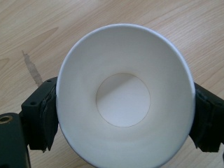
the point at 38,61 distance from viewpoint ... 18 cm
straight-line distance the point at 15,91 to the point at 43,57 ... 5 cm
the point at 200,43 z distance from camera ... 18 cm
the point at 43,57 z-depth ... 18 cm
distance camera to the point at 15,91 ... 17 cm
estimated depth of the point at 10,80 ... 17 cm
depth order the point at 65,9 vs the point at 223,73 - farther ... the point at 65,9
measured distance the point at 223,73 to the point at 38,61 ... 21 cm
